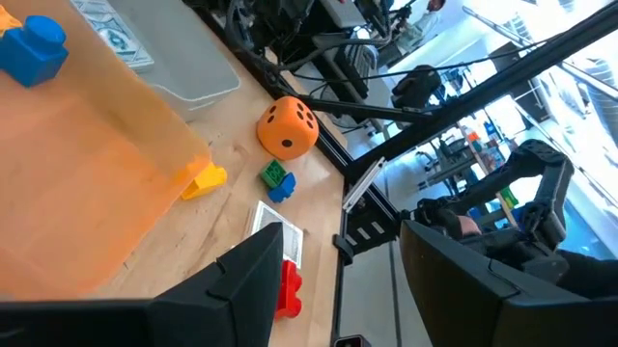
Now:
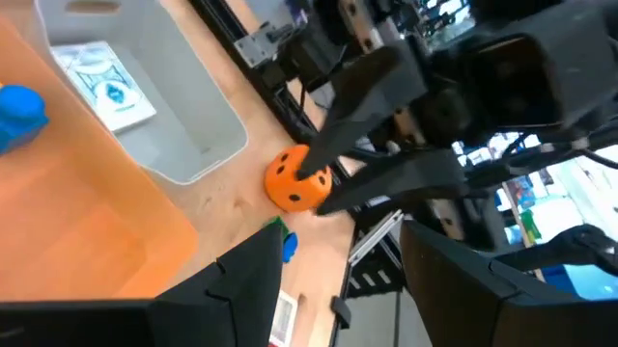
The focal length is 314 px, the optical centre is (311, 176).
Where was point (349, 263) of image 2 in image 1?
[343, 210]
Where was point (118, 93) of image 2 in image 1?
[119, 39]
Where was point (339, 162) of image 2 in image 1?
[323, 124]
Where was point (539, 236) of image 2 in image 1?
[516, 201]
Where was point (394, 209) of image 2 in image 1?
[377, 158]
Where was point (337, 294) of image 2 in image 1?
[337, 233]
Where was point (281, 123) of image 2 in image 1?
[264, 87]
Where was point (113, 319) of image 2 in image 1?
on the gripper
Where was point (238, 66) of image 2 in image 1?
[219, 36]
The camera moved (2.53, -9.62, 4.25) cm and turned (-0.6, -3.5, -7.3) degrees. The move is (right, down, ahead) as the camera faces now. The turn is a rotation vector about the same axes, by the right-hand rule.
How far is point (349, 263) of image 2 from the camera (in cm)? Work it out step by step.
Same point in image 1: (343, 210)
Lens distortion: small
Corrected for the turn = (343, 210) rotated by (0.6, 3.5, 7.3) degrees = (358, 212)
Shift in y = 212 − 263 = -51 px
Pixels from centre = 212 − 176 = 36 px
Depth = (focal length × move down − pixels from centre × move ahead) / shift = (314 × (-9.62) − 36 × 4.25) / (-51) = (-3020.68 − 153) / (-51) = -3173.68 / (-51) = 62.2 cm
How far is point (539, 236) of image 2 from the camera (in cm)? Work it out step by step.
Same point in image 1: (516, 201)
Lens distortion: small
Corrected for the turn = (516, 201) rotated by (0.6, 3.5, 7.3) degrees = (539, 227)
Shift in y = 227 − 236 = -9 px, too small to triangulate
Estimated depth ≈ 367.9 cm
